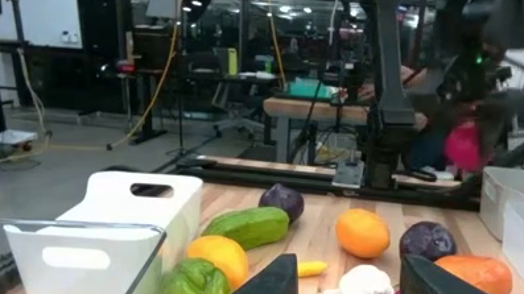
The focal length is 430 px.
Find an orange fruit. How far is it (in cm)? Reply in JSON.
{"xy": [481, 270], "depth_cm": 41.6}
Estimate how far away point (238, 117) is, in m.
4.241
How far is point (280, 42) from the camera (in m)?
3.962
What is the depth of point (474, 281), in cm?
40.8
